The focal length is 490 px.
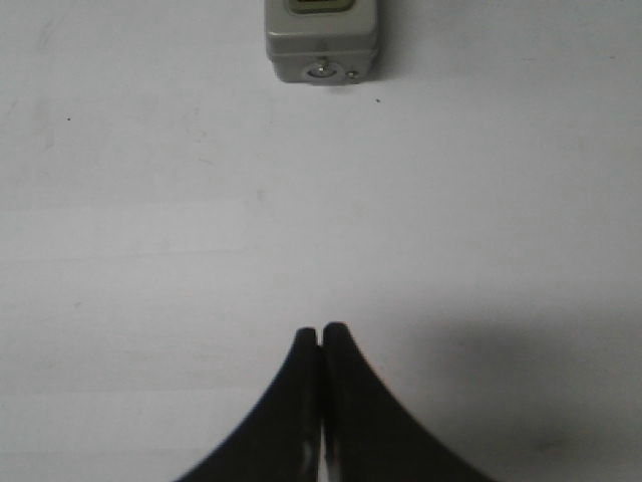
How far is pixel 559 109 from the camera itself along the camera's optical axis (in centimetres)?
28.9

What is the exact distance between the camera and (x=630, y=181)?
280mm

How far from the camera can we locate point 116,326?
0.27 meters

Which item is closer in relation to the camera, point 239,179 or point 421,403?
point 421,403

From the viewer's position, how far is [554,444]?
0.26 metres

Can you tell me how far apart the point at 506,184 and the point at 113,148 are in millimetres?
227

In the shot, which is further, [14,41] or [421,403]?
[14,41]

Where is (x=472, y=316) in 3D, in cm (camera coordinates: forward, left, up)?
(26.8, -8.4, -4.7)

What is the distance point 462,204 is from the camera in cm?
28.0

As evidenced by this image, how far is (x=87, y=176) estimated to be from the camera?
0.945 ft

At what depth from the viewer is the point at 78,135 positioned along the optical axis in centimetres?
29.3

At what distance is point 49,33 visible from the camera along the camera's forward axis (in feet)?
1.00

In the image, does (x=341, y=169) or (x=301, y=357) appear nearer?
(x=301, y=357)

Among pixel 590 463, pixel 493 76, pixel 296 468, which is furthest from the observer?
pixel 493 76

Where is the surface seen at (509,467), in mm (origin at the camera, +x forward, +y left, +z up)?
(255, -98, -122)

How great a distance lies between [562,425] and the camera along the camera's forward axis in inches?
10.14

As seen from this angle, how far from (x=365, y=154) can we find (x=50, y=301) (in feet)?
0.64

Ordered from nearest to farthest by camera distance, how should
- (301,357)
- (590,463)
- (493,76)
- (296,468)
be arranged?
(296,468) → (301,357) → (590,463) → (493,76)

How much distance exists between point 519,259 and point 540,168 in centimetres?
5.4

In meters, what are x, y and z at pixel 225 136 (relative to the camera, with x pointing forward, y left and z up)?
(0.291, 0.054, 0.055)

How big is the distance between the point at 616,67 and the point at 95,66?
31.0cm

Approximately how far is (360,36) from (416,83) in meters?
0.06
